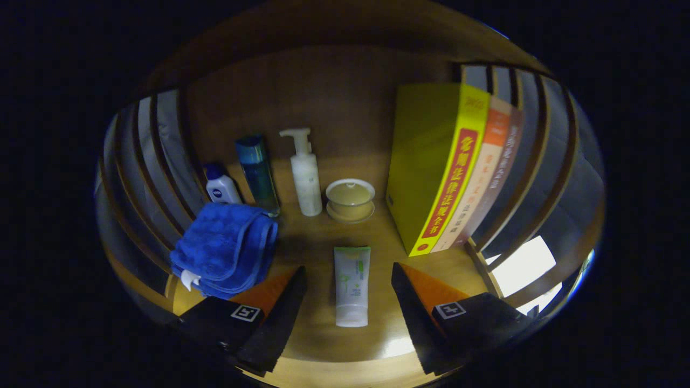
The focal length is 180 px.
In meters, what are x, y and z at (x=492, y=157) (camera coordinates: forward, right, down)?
(0.146, 0.163, -0.057)

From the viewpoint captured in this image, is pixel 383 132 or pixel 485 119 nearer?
pixel 485 119

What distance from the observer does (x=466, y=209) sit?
0.666 ft

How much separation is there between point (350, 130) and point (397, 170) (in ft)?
0.383

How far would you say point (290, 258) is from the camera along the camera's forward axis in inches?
10.78

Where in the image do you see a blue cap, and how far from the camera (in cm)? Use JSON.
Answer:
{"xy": [213, 171], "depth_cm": 27.7}

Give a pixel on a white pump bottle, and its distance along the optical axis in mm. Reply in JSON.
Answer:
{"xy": [304, 174], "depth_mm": 296}

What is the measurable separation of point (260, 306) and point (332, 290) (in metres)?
0.176

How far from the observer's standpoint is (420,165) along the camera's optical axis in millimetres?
211

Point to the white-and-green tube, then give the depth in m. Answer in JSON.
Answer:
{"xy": [352, 286], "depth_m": 0.207}

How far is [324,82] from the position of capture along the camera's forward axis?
224 mm

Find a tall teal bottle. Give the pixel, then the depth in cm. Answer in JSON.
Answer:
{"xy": [257, 173], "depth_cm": 28.3}

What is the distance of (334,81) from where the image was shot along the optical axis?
0.739 ft

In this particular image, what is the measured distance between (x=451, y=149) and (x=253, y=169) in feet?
0.980

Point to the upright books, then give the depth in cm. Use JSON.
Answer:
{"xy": [459, 173], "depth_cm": 16.0}

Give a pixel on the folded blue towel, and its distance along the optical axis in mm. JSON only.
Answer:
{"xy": [226, 248], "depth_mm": 193}

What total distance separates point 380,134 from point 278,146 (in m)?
0.191

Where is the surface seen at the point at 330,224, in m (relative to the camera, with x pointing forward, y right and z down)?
(0.339, -0.037, 0.053)

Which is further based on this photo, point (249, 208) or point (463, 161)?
point (249, 208)

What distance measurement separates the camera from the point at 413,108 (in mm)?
197

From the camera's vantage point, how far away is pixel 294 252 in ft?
0.933

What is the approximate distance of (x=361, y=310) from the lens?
0.176 metres

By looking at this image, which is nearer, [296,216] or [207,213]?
[207,213]
